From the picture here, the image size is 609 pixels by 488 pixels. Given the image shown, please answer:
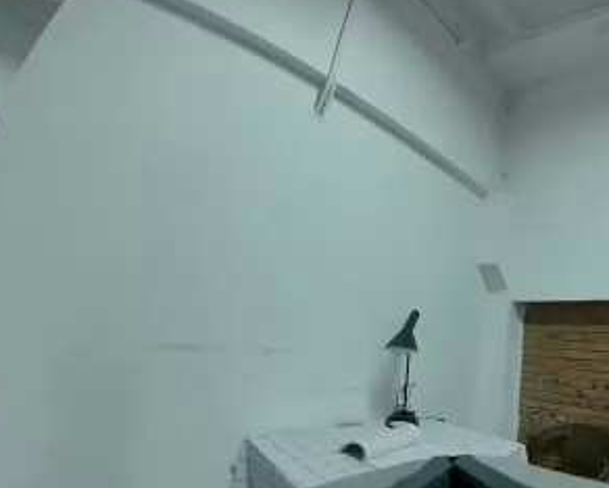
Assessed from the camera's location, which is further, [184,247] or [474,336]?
[474,336]

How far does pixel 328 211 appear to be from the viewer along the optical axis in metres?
1.34

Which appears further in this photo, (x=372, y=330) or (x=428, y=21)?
(x=428, y=21)

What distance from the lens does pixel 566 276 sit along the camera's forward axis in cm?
138.9

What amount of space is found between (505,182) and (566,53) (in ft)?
3.56

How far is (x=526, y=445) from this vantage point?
1.38 meters

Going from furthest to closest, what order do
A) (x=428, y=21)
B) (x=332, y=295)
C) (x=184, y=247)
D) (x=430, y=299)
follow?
(x=428, y=21) > (x=430, y=299) > (x=332, y=295) > (x=184, y=247)

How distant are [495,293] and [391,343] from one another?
1098 mm

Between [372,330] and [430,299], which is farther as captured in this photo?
[430,299]

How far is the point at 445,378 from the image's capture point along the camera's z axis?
4.963ft

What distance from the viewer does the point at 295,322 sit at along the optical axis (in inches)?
47.07

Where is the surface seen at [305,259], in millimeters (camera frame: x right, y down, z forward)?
(3, 59, 1257)

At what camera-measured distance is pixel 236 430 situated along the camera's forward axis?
3.334 feet

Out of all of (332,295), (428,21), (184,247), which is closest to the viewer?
(184,247)

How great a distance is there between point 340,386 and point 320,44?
145.6cm

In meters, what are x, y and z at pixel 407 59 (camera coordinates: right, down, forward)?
(0.487, -1.053, 1.642)

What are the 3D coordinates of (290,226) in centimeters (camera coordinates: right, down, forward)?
(-5.1, -6.6, 125.1)

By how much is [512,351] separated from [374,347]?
1.06 metres

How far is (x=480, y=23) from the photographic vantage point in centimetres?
191.8

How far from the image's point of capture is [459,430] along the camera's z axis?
40.63 inches

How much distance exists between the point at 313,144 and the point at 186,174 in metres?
0.51

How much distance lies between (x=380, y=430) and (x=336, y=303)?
54.5 cm

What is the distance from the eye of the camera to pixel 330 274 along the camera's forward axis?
4.266 feet
